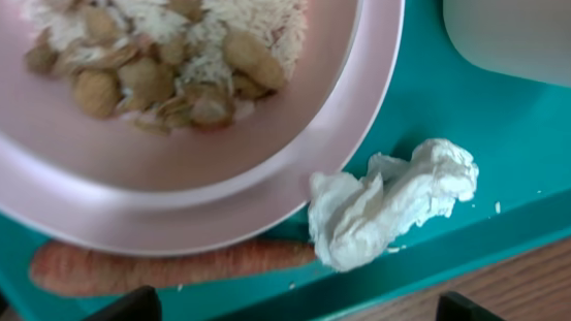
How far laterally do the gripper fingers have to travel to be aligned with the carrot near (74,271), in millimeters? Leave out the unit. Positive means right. -92
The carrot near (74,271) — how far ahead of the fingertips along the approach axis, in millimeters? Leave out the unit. 36
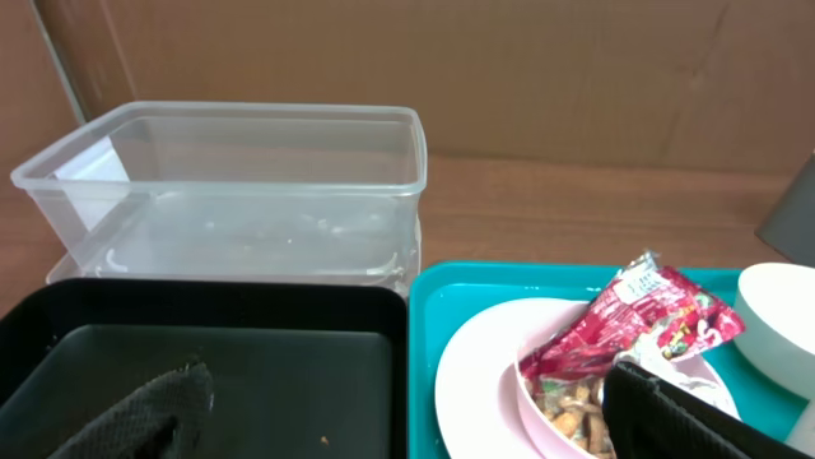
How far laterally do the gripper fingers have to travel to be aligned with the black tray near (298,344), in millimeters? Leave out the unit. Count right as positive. -83
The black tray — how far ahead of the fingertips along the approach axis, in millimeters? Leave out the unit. 171
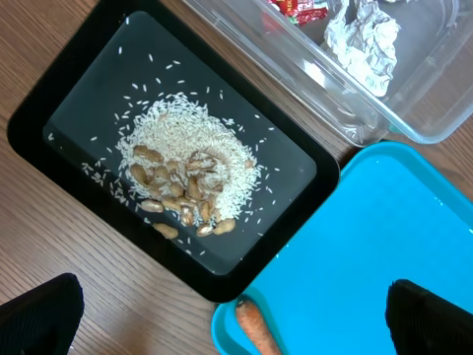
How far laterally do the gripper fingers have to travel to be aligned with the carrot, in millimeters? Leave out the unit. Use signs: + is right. +17
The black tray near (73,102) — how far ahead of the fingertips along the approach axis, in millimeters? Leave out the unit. 249
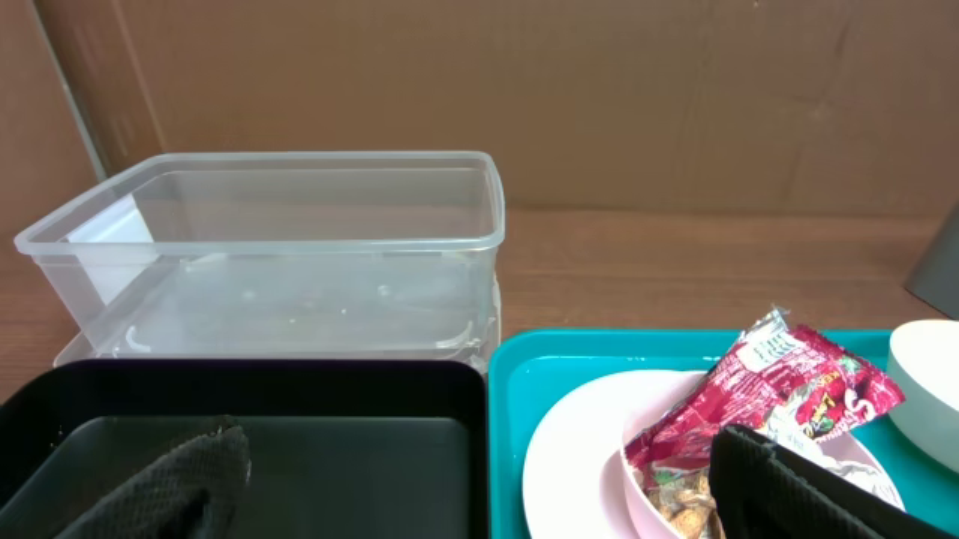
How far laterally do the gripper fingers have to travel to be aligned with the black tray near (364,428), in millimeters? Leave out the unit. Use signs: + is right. -73
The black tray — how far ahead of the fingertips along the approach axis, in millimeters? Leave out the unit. 159
